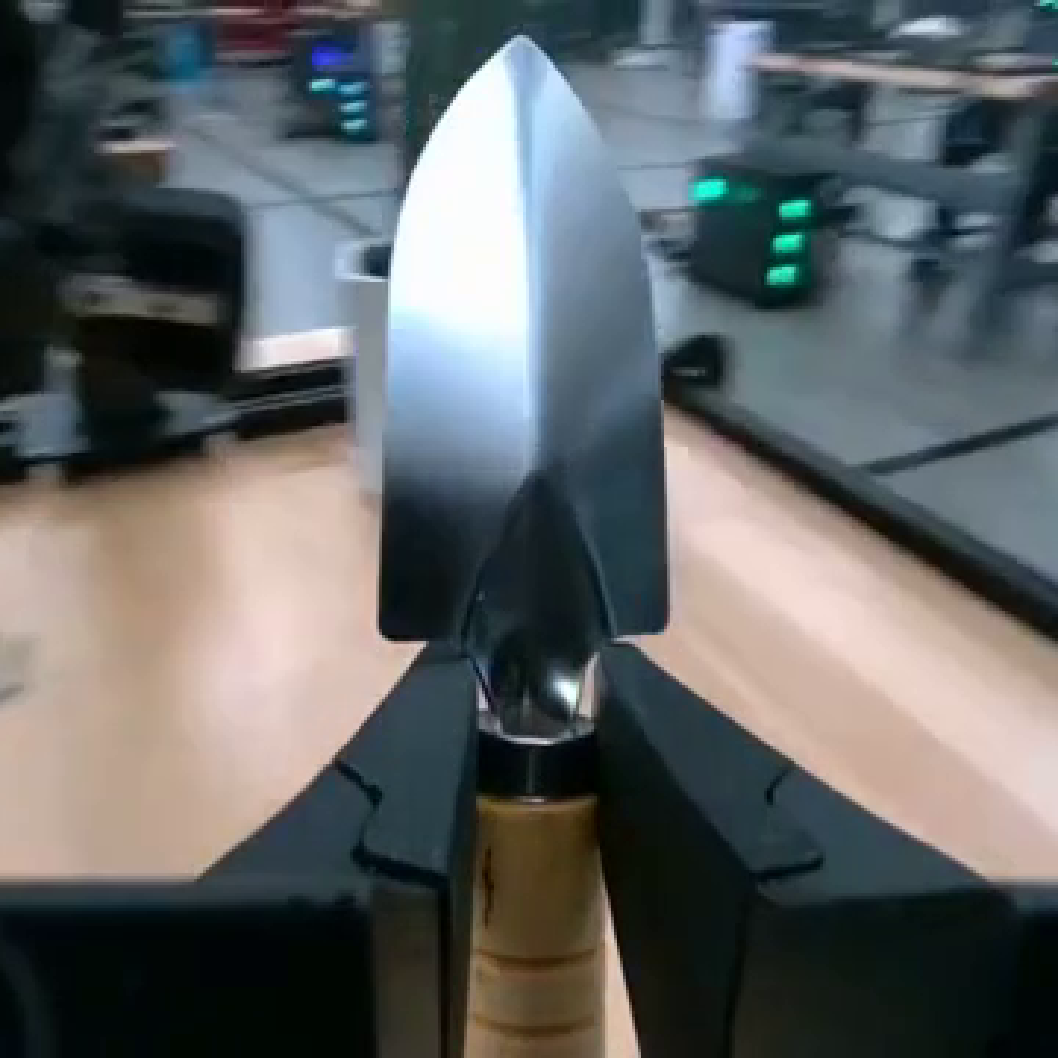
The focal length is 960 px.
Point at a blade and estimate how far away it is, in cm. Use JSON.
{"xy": [521, 442], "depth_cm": 10.7}
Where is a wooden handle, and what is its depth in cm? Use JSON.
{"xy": [533, 1003], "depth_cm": 9.8}
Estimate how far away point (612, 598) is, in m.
0.104
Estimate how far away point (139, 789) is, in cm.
36.6
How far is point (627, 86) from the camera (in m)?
4.987
